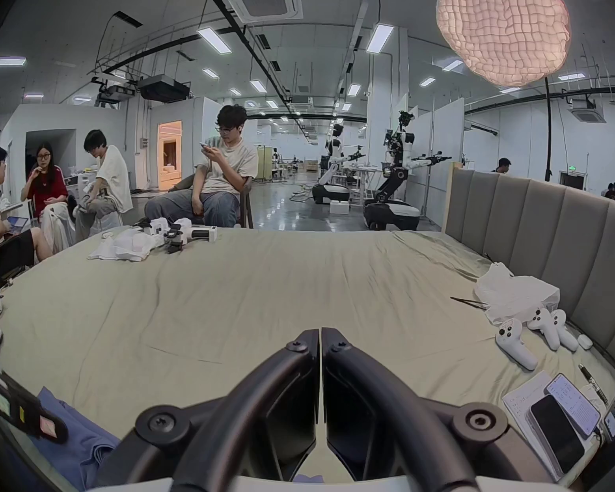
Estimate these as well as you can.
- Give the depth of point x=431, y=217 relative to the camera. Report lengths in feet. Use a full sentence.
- Looking through the camera, point x=431, y=217 is about 10.1 feet away.
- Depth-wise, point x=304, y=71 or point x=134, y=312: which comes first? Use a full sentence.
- Weighing point x=304, y=71 against point x=134, y=312 for camera distance, the nearer is point x=134, y=312.
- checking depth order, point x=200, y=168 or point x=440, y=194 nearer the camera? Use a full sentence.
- Between point x=200, y=168 and point x=440, y=194, the one that comes first in depth is point x=200, y=168.
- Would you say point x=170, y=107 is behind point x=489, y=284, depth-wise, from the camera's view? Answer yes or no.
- Yes.
